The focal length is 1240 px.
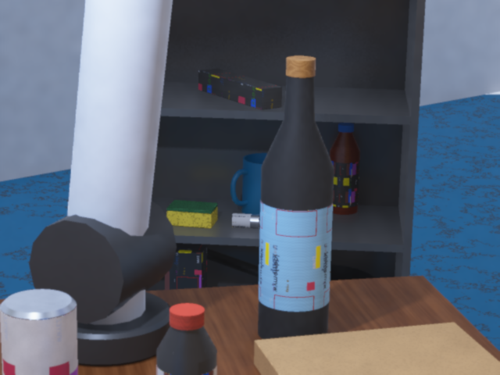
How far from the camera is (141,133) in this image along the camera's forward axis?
3.989 ft

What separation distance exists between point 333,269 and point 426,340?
3.976 ft

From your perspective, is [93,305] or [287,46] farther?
[287,46]

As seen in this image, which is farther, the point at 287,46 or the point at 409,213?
the point at 287,46

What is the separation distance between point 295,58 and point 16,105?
3202 mm

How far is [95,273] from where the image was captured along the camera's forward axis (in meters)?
1.230

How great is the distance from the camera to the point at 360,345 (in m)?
1.249

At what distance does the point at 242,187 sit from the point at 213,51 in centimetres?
26.9

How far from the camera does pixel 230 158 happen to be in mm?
2456

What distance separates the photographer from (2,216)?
3.974 m

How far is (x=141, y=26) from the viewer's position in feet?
3.864

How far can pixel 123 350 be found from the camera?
1.248m

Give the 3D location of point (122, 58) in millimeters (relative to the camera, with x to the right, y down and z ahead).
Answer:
(-122, -123, 1184)

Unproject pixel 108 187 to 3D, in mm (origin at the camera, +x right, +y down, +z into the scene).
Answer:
(-140, 0, 1225)

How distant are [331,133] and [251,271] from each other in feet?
1.020

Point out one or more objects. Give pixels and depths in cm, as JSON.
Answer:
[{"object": "bottle", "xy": [187, 344], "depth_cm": 105.7}]

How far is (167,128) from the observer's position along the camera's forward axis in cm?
244.9

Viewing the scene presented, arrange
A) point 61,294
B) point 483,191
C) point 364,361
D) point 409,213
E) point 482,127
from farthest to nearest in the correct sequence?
1. point 482,127
2. point 483,191
3. point 409,213
4. point 364,361
5. point 61,294
